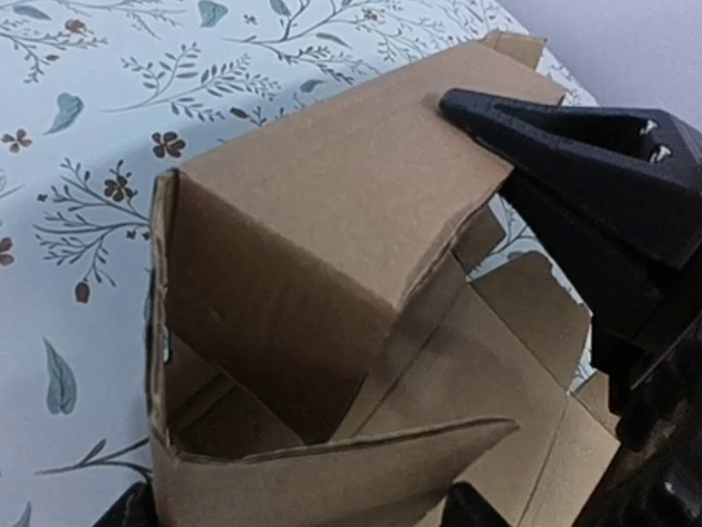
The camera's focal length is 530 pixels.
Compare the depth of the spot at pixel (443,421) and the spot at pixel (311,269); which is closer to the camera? That would be the spot at pixel (311,269).
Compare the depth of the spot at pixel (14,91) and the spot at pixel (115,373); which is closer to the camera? That would be the spot at pixel (115,373).
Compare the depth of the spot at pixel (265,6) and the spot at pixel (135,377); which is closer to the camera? That would be the spot at pixel (135,377).
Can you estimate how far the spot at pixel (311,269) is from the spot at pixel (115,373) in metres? About 0.114 m apart.
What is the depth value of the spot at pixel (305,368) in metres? The spot at pixel (305,368) sits about 0.095 m away.
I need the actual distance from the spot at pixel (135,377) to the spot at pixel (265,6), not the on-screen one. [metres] Approximately 0.265 m.
